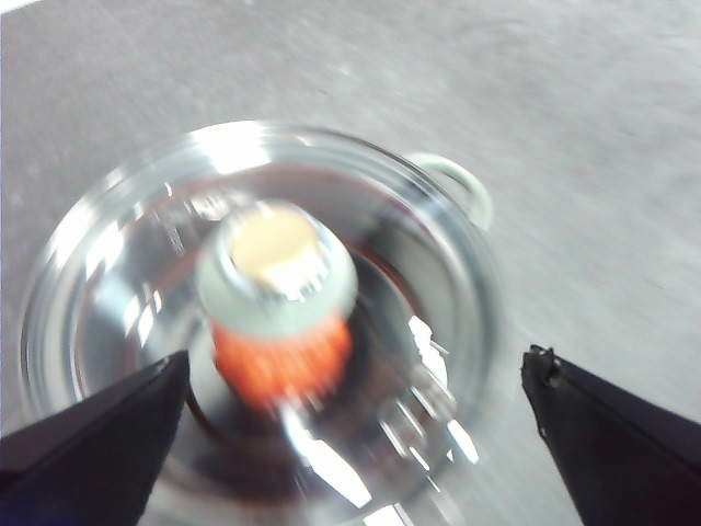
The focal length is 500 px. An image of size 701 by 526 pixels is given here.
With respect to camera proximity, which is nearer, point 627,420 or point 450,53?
point 627,420

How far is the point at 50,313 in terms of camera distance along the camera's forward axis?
0.26m

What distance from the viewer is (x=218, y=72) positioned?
1.718ft

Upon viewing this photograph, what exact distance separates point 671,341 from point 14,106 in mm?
646

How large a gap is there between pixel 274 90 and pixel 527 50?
301 millimetres

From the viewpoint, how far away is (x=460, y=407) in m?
0.26

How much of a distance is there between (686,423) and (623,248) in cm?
43.0

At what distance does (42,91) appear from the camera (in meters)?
0.49

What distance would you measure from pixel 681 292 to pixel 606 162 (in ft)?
0.49

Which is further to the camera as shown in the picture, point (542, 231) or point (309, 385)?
point (542, 231)

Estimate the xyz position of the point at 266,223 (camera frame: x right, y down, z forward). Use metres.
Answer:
(-0.041, -0.018, 0.222)

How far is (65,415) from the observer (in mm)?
94

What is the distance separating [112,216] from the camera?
0.28m

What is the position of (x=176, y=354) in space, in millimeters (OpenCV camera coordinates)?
(-45, 22, 123)

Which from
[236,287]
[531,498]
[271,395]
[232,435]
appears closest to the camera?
[236,287]

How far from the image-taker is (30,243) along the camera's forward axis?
41.9 centimetres

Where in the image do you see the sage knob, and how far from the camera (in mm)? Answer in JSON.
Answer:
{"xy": [276, 269], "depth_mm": 213}

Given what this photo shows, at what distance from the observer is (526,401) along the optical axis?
39.6cm
